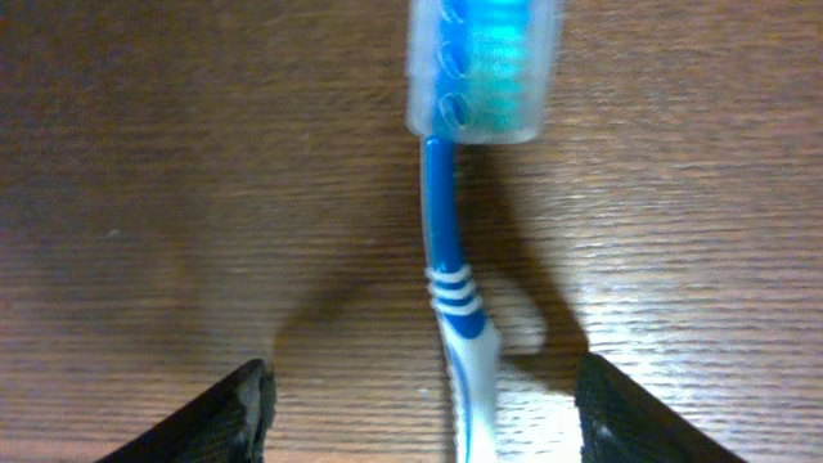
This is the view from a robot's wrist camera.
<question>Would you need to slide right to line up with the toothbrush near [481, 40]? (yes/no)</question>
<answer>Yes.</answer>
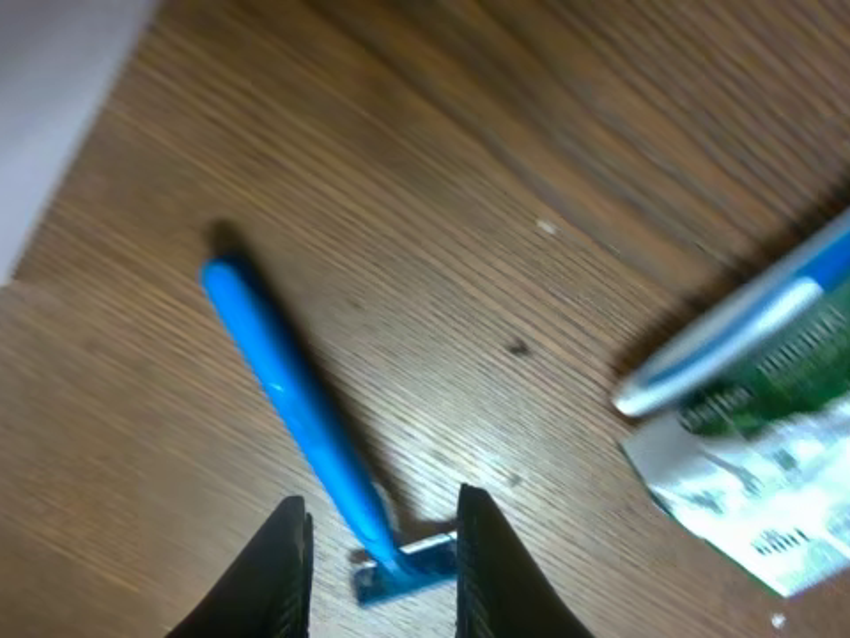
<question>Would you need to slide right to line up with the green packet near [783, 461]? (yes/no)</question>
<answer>Yes.</answer>
